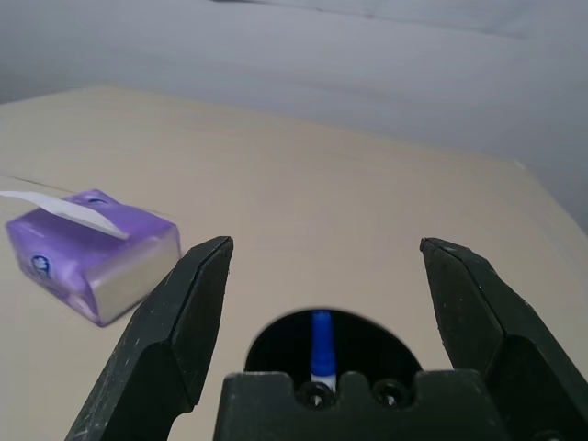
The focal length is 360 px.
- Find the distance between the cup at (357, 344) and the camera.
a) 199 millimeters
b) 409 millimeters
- a)
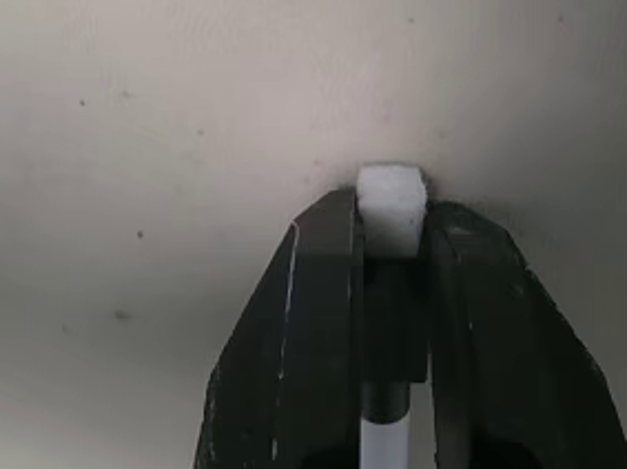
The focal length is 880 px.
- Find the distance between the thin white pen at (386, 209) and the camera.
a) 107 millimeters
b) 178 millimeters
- a)
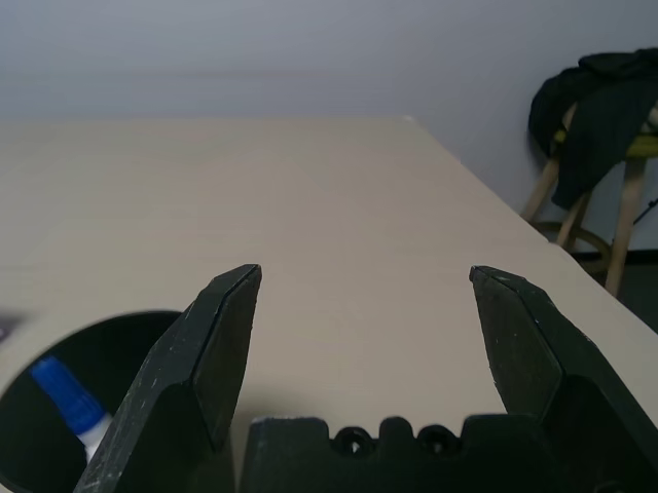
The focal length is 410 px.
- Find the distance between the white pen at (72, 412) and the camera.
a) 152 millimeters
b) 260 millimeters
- a)
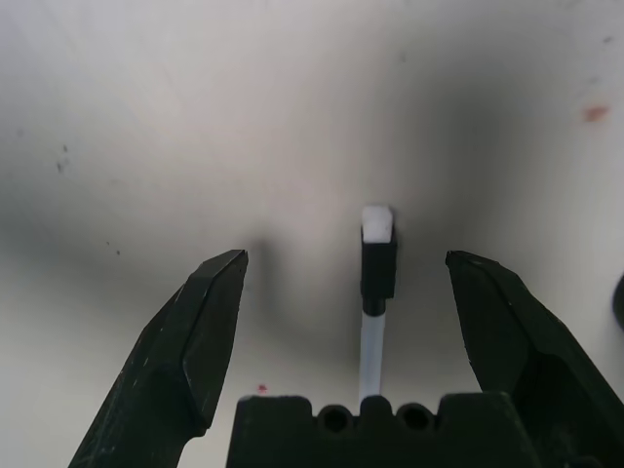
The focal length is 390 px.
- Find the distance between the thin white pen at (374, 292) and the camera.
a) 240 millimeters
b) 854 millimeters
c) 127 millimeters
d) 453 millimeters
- c)
